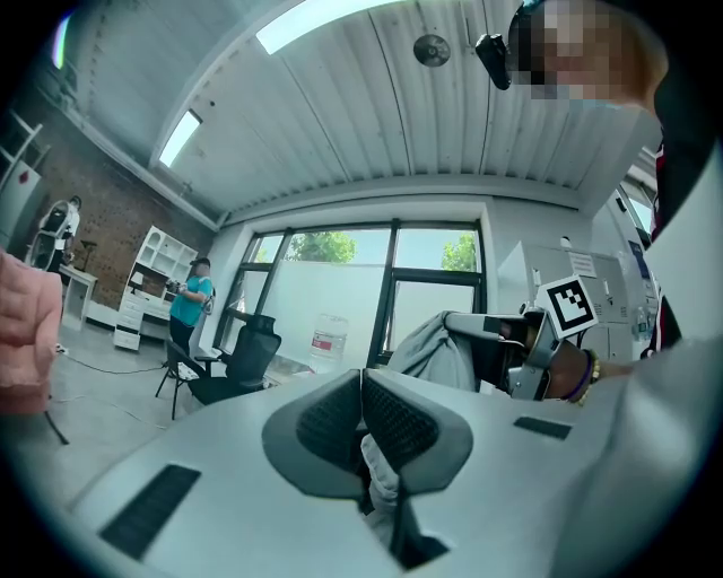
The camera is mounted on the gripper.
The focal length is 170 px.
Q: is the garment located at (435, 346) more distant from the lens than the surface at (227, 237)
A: no
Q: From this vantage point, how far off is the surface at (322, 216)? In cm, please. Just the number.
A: 235.4
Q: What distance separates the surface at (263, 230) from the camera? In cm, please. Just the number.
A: 310.1
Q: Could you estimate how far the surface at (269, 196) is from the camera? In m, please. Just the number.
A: 2.581
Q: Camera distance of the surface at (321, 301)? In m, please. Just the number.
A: 2.161
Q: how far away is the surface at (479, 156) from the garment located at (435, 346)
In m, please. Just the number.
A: 2.143
